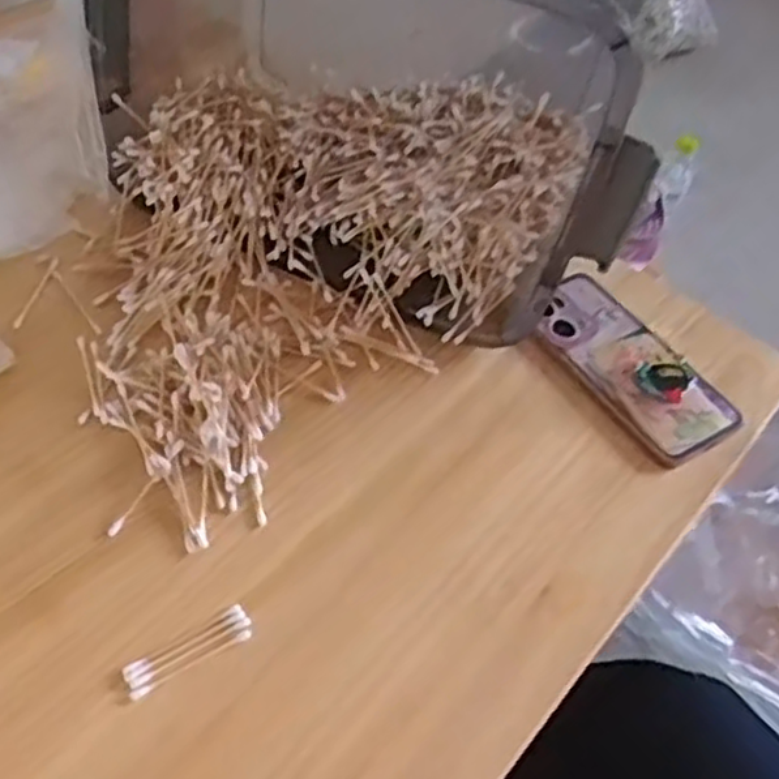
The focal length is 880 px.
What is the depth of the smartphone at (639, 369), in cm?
62.8
